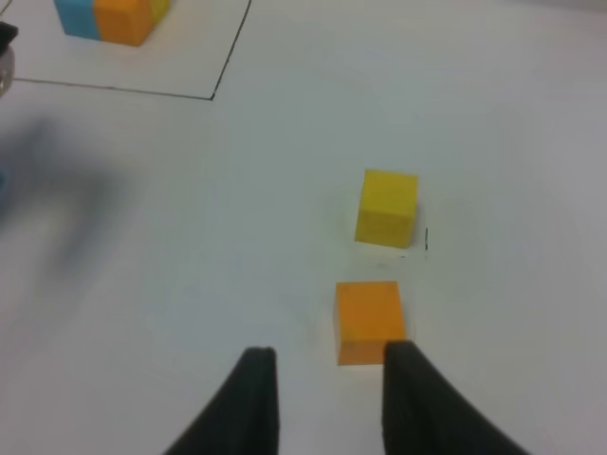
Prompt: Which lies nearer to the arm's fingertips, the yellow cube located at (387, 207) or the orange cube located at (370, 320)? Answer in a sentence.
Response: Between the yellow cube located at (387, 207) and the orange cube located at (370, 320), my fingertips are closest to the orange cube.

